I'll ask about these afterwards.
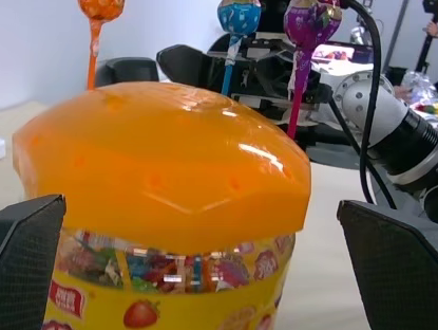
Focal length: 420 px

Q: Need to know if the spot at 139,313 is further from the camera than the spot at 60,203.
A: yep
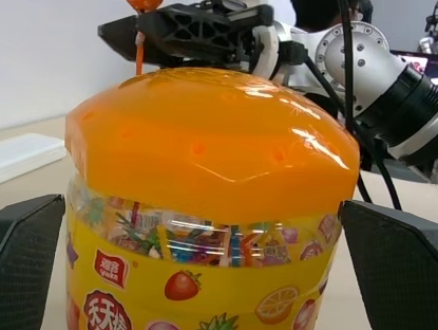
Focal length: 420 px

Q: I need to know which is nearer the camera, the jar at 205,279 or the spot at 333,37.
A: The jar at 205,279, by the look of it.
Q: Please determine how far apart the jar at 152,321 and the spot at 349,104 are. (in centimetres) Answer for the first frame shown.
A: Looks like 29.0 centimeters.
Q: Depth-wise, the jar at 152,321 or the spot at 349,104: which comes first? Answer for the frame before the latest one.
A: I'd say the jar at 152,321.
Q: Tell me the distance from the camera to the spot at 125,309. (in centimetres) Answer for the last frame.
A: Approximately 16.4 centimeters.
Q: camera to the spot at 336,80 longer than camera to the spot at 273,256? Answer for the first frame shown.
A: yep
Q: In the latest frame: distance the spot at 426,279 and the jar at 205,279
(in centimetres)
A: They're about 9.4 centimeters apart.
